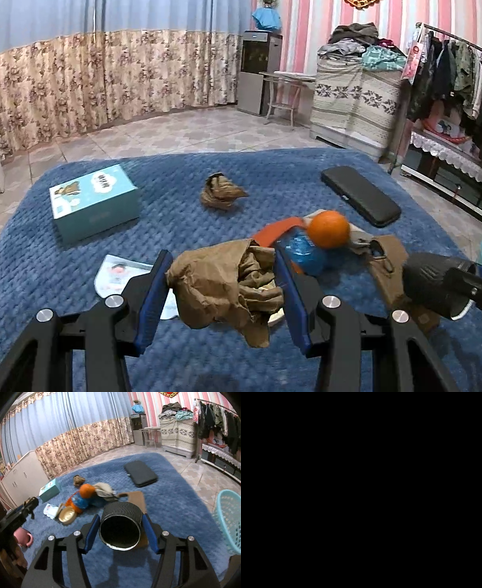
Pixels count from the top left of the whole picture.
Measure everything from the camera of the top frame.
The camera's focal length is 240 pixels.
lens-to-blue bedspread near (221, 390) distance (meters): 0.14
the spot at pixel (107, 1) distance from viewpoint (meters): 1.39
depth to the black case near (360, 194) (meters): 0.38
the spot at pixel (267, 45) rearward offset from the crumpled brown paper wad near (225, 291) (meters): 2.28
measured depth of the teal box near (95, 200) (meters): 0.25
